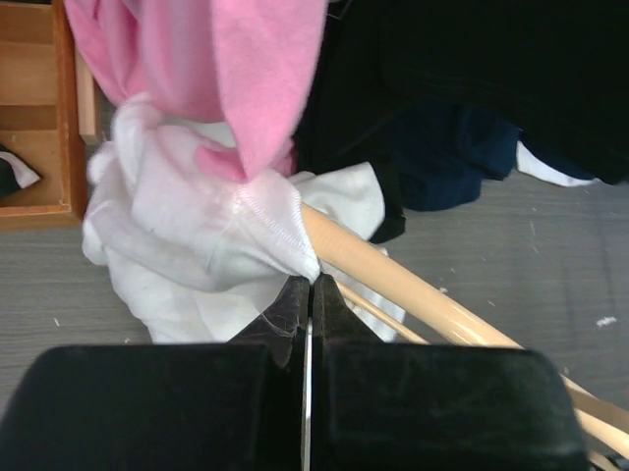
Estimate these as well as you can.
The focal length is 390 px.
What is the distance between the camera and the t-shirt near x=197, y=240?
14.4 cm.

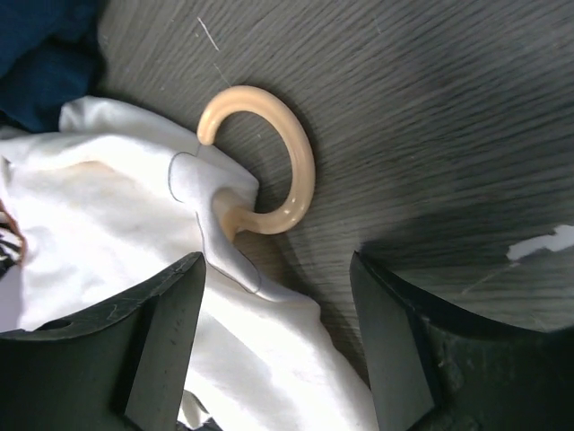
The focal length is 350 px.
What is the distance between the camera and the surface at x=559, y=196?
9.2 cm.

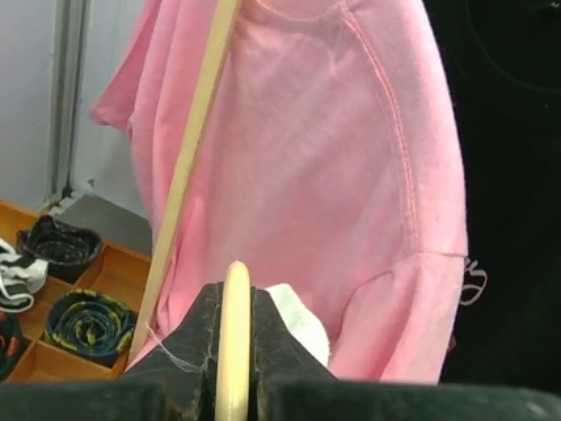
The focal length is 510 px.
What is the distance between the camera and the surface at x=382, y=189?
22.1 cm.

